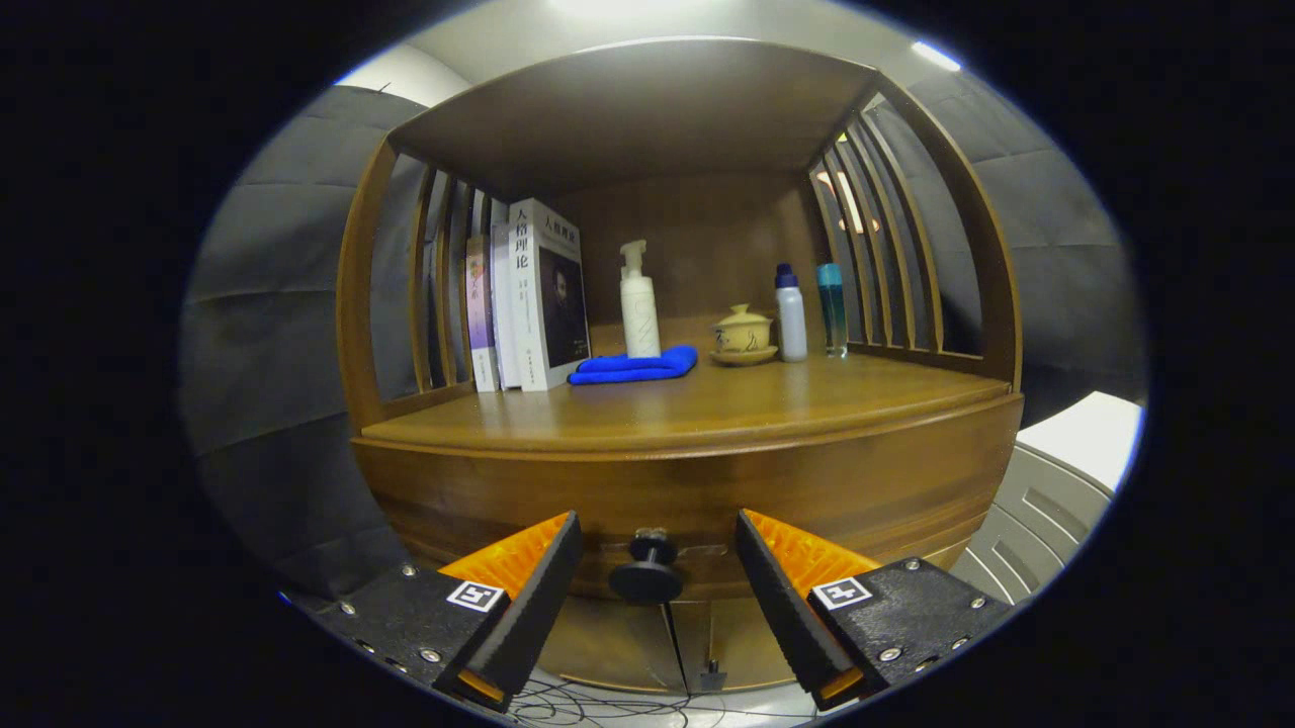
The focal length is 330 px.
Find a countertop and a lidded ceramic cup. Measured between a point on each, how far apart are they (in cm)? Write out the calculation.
Countertop: at (688, 410), depth ≈ 21.4 cm
Lidded ceramic cup: at (744, 336), depth ≈ 37.3 cm
Gap across the image ≈ 11.4 cm
Depth gap = 37.3 − 21.4 = 15.9 cm
Total distance = √(gap across the image² + depth gap²) = √(11.4² + 15.9²) = 19.6 cm
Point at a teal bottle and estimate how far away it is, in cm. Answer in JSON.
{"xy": [832, 308], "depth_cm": 38.6}
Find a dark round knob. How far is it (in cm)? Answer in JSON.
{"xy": [648, 574], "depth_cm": 12.6}
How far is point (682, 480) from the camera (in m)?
0.157
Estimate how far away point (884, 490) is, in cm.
14.4
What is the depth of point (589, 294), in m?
0.503
